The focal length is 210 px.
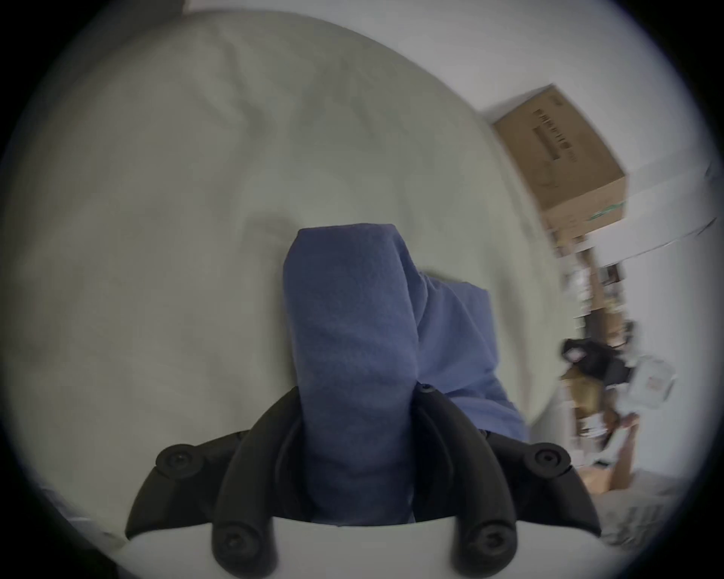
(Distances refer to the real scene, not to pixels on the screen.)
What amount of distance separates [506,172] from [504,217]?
0.31 metres

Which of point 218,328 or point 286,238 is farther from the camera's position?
point 286,238

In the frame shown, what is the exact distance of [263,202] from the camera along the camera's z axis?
124 mm

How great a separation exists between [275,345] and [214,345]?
0.04 metres

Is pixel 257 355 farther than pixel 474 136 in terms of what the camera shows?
No

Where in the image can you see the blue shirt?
(352, 332)

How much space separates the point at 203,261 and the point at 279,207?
6.0cm

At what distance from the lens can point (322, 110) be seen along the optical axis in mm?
170

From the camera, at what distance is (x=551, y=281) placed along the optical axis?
0.46m

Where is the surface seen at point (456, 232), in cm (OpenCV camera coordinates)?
(10.6, -6.5, 22.2)

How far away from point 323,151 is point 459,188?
0.20m

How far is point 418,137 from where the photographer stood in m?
0.25

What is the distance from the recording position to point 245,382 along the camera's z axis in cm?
9.9

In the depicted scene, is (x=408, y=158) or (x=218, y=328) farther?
(x=408, y=158)

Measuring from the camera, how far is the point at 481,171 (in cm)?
34.1

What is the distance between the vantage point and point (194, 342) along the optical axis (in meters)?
0.09

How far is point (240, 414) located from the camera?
3.63 inches

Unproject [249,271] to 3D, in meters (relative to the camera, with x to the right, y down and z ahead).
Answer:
(-0.065, -0.011, 0.112)
